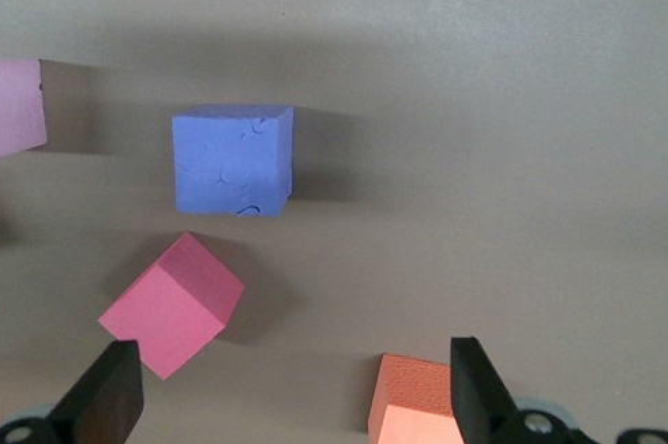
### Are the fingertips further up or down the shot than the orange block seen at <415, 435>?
up

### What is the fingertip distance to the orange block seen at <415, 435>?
0.225 m

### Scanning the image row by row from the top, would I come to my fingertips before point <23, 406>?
yes

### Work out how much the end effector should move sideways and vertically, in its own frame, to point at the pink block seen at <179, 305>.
left by 0.083 m, then down by 0.054 m

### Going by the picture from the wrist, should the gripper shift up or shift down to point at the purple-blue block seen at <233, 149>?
up

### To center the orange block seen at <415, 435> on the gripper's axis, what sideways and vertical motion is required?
right by 0.067 m, then down by 0.142 m

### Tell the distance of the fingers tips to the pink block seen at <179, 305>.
0.190 m

